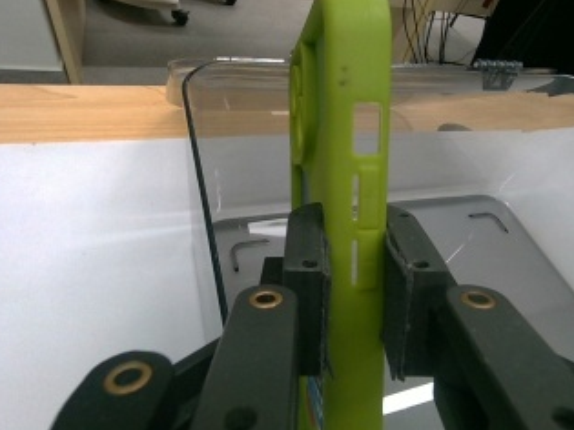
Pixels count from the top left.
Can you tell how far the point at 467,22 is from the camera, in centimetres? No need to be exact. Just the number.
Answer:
215
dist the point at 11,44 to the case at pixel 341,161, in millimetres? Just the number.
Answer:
1404
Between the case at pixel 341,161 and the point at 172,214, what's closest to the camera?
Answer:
case at pixel 341,161
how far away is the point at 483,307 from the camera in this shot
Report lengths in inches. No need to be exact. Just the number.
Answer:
3
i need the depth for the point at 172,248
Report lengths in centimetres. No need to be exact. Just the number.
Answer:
21
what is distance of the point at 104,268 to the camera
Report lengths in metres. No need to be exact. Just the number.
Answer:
0.20
